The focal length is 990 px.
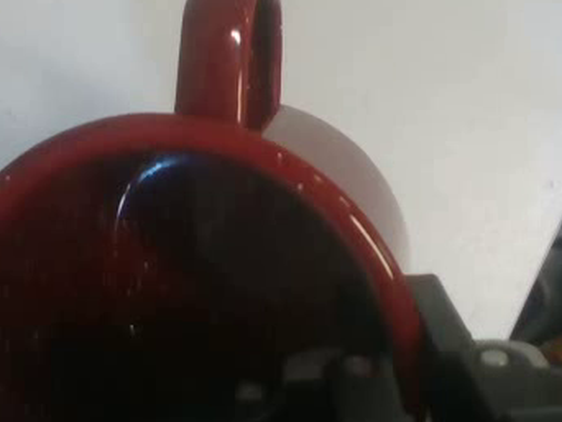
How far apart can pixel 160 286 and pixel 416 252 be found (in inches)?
6.75

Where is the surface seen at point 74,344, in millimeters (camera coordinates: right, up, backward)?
(-45, -29, -215)

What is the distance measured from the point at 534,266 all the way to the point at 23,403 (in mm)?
246

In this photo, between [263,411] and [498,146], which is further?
[498,146]

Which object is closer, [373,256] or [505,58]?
[373,256]

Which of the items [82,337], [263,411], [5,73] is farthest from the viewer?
[5,73]

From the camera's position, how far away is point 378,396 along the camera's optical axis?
13.0cm

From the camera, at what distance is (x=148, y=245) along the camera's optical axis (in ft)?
0.766

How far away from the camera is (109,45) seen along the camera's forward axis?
0.376 metres

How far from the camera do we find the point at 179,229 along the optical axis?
0.235 metres

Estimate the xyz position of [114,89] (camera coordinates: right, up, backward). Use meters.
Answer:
(-0.064, 0.047, -0.376)

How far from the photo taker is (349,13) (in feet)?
1.267

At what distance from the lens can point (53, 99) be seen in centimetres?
37.4

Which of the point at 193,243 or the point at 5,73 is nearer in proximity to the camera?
the point at 193,243

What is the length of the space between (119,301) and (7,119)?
0.167 meters

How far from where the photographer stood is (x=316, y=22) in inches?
15.15

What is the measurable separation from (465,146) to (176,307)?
7.44 inches

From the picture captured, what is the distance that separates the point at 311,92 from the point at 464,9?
6.8 centimetres

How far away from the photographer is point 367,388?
132 mm

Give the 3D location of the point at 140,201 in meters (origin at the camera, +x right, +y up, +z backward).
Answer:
(-0.033, 0.002, -0.234)

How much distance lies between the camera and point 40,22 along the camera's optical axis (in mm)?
374

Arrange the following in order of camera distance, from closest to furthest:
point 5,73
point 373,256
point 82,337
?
point 373,256 → point 82,337 → point 5,73

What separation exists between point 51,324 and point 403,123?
0.210 metres
